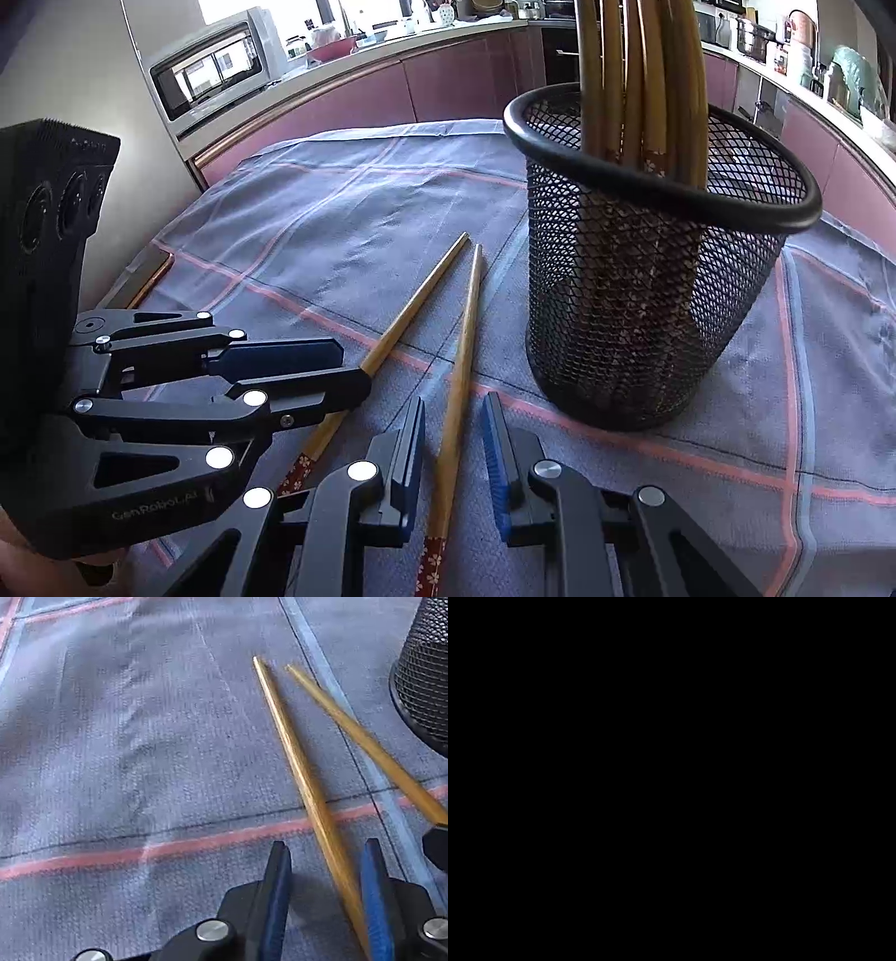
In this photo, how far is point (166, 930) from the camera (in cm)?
11.9

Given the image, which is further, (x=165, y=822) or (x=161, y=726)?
(x=161, y=726)

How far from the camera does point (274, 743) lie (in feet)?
0.517

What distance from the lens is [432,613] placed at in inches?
5.16

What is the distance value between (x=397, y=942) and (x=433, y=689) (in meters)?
0.111

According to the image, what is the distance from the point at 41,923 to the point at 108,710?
9.0 centimetres

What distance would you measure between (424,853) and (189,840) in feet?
0.260

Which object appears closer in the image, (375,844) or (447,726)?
(375,844)

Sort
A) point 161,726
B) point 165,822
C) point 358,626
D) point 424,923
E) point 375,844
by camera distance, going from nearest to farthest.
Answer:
point 424,923, point 375,844, point 165,822, point 161,726, point 358,626

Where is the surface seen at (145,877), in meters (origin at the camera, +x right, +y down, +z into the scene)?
(-0.027, 0.032, 0.129)

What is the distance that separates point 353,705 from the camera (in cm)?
16.9

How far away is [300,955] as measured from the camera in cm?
11.4

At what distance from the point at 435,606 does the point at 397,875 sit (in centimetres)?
10.1

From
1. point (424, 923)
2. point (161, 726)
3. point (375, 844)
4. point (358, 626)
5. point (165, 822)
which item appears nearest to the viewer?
point (424, 923)

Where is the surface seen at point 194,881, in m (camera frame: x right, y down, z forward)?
(-0.010, 0.033, 0.128)

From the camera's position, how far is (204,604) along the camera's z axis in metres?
0.208

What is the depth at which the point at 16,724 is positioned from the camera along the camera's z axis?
16.3 cm

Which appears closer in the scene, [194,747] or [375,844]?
[375,844]

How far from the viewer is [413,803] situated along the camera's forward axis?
0.140 m

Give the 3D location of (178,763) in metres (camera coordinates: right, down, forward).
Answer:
(-0.017, -0.006, 0.153)

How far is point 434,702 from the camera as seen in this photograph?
0.477ft

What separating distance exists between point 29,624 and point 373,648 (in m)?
0.193

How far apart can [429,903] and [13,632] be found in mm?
236
